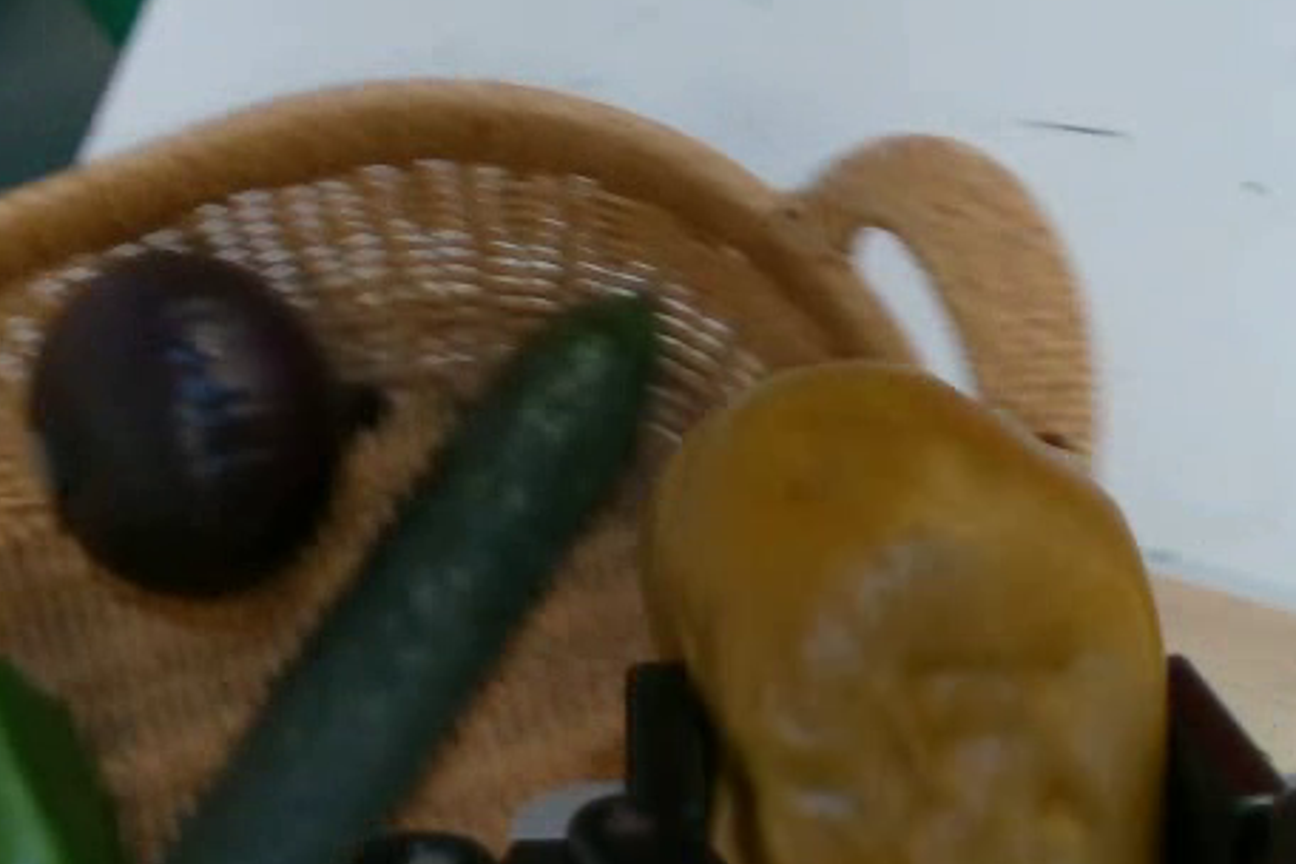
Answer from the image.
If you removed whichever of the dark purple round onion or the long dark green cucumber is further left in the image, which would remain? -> the long dark green cucumber
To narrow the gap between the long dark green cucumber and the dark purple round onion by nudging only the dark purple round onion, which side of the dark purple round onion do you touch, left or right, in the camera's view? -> left
